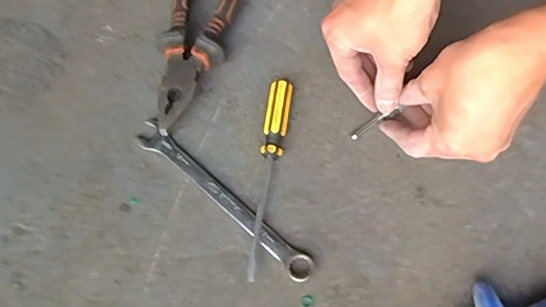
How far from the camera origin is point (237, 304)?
374 mm

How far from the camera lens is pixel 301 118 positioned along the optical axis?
1.406 feet

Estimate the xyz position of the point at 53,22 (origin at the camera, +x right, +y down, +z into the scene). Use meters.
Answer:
(-0.203, -0.122, 0.461)

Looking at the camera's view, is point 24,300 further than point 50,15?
No

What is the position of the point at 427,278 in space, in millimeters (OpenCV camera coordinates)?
(119, 96, 382)

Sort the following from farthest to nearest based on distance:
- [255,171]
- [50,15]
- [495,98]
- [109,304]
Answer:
1. [50,15]
2. [255,171]
3. [109,304]
4. [495,98]

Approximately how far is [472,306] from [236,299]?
6.95 inches

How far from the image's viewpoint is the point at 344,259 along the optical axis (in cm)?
38.6

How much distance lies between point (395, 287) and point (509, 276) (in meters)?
0.090

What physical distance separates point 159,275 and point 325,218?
13.7 centimetres

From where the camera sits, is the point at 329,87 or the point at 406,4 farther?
the point at 329,87

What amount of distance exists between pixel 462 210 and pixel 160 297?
24.7cm

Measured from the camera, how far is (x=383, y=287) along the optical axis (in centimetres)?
37.9

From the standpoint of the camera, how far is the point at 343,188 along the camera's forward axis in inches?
15.96

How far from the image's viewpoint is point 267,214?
396 mm

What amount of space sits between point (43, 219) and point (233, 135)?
16.6cm

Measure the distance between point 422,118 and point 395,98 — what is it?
0.027m

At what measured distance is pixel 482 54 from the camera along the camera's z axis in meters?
0.319

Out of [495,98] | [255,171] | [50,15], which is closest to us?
[495,98]

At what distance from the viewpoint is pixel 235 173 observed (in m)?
0.410

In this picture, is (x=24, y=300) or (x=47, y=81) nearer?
(x=24, y=300)

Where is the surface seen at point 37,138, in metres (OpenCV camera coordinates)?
(-0.199, -0.012, 0.418)

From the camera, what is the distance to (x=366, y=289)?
37.8 centimetres
